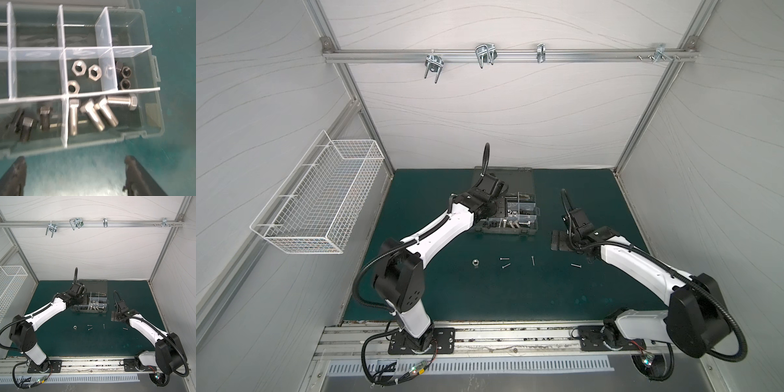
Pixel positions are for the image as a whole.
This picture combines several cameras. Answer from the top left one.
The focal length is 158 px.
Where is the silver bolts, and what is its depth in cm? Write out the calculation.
Position in the image: (92, 113)
Edge pixels: (85, 103), (104, 125)
Size in the image = √((104 − 85)² + (125 − 103)²) = 29 px
Real size ≈ 4.8 cm
Distance = focal length × real size / size in the image = 158 × 4.8 / 29 = 26.2 cm
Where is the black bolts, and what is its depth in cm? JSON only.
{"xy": [26, 129], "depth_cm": 23.0}
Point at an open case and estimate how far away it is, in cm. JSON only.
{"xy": [3, 155], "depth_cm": 19.5}
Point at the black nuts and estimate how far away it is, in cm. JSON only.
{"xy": [125, 74], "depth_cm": 29.3}
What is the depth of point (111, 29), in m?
0.305
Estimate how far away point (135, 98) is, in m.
0.264
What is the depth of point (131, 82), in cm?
29.0
